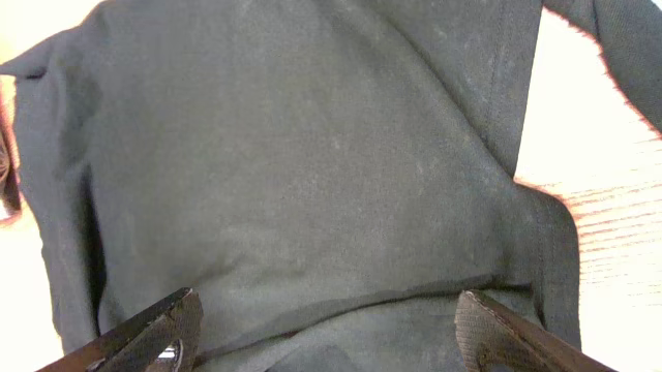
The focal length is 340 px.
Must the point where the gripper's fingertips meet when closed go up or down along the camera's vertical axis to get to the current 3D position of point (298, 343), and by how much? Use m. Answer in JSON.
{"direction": "down", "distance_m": 0.093}

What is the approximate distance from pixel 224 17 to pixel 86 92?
219 millimetres

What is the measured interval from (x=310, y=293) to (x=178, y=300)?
18.6 cm

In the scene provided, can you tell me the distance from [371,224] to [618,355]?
0.146m

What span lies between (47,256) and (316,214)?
1.430ft

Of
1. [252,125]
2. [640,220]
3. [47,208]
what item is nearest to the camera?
[640,220]

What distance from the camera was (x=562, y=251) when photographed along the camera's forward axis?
179mm

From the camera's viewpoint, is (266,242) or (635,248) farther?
(266,242)

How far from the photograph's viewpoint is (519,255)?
18.9 centimetres

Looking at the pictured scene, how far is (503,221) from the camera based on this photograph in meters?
0.192

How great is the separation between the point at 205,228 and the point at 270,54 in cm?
16.4

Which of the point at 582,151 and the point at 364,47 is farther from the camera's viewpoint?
the point at 364,47

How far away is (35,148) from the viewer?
44.4cm

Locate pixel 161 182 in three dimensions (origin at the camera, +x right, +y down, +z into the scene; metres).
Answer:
(-0.163, -0.002, 0.329)

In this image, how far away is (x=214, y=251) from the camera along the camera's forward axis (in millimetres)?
303

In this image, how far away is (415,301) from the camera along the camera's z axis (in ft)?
0.722

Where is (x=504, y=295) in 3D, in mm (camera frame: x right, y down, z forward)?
(103, 64, 194)

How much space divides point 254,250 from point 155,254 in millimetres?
133

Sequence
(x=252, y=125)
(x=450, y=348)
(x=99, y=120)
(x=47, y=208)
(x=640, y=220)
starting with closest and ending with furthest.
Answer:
(x=640, y=220) → (x=450, y=348) → (x=252, y=125) → (x=99, y=120) → (x=47, y=208)

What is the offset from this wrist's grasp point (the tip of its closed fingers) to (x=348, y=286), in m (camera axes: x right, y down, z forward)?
(0.015, 0.039, 0.148)

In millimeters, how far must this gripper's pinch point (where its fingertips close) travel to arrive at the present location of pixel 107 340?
53

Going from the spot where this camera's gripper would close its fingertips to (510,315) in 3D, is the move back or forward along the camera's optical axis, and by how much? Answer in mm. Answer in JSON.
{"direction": "back", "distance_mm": 21}

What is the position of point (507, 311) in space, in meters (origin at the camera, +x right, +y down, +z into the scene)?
(0.041, 0.029, 0.077)

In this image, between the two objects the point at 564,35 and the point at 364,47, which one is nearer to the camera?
the point at 564,35

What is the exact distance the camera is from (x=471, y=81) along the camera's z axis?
19.3 centimetres

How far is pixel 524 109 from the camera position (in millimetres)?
182

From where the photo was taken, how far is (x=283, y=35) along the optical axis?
24.9cm
